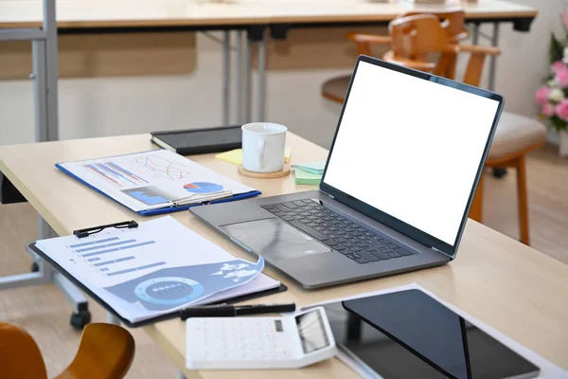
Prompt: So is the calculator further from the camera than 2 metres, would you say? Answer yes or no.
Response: No.

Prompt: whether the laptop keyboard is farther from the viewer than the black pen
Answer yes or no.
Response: Yes.

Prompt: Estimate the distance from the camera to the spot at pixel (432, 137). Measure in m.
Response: In camera coordinates, the spot at pixel (432, 137) has a depth of 1.73 metres.

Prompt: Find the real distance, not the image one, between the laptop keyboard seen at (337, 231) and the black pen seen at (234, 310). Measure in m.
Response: The actual distance between the laptop keyboard seen at (337, 231) and the black pen seen at (234, 310) is close to 0.31 metres.

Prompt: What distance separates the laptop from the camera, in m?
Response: The camera sees the laptop at a depth of 1.82 metres.

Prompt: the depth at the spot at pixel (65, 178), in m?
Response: The spot at pixel (65, 178) is at a depth of 1.97 metres.

